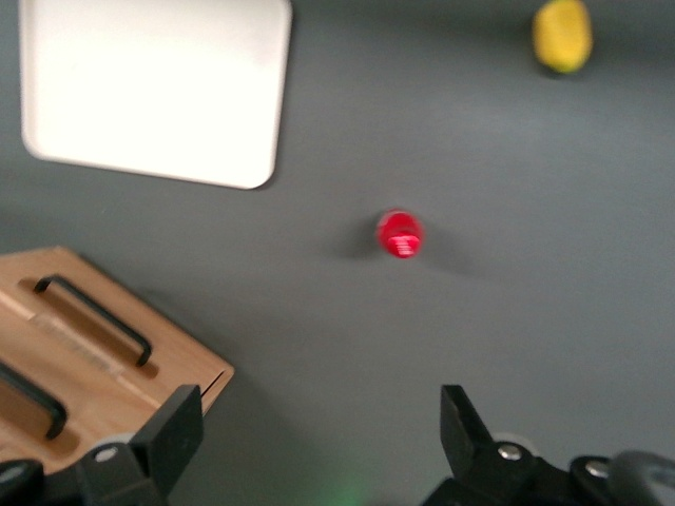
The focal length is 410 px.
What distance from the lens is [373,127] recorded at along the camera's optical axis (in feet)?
1.867

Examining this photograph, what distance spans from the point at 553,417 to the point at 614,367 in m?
0.119

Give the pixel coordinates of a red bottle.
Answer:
(400, 234)

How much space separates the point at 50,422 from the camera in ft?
1.324

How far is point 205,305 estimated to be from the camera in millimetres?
639

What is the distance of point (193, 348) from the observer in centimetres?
62.3

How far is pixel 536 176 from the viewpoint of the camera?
0.564 m

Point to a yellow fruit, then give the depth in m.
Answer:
(562, 35), 0.488 m

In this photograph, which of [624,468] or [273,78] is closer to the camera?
[624,468]

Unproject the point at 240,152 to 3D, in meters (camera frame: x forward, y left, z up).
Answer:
(0.587, 0.147, 0.147)

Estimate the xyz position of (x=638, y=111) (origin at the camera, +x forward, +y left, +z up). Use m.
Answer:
(0.538, -0.396, 0.191)

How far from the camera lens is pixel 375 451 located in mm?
662

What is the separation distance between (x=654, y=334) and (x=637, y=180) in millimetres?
229

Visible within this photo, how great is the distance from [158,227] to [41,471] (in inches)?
22.47

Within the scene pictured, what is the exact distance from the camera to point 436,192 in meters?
0.579

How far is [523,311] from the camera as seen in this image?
23.62 inches

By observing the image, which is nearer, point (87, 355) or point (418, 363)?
point (87, 355)

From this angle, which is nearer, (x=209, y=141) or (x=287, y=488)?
(x=209, y=141)

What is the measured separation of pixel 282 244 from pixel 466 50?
37.1 centimetres
